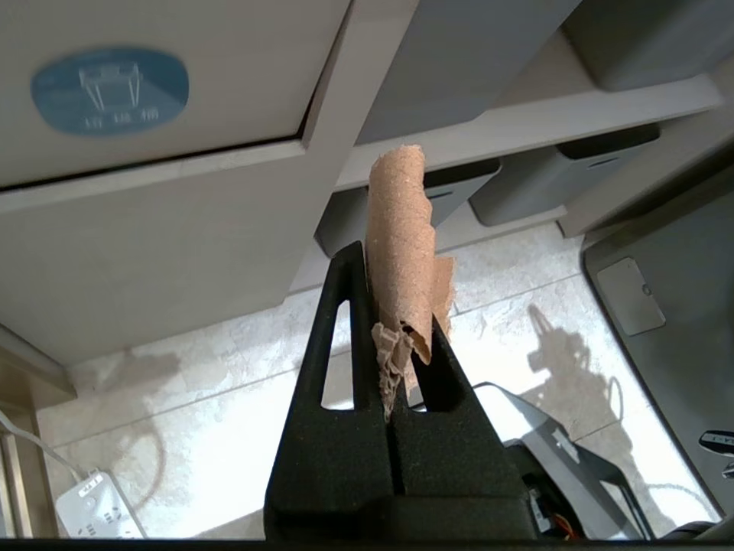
Depth-wise, the scrap at 401,253 or point 531,227: which comes first?
=> The scrap at 401,253 is in front.
Checking: how far is point 647,174 from my camera right now (mm)?
=> It's about 1054 mm away.
Tell me how far into the scene point 192,331 sits, measured from the camera. [mm]
=> It's 940 mm away.
How far does the camera sit from point 48,138 (mm)?
=> Point 48,138 sits about 344 mm away.
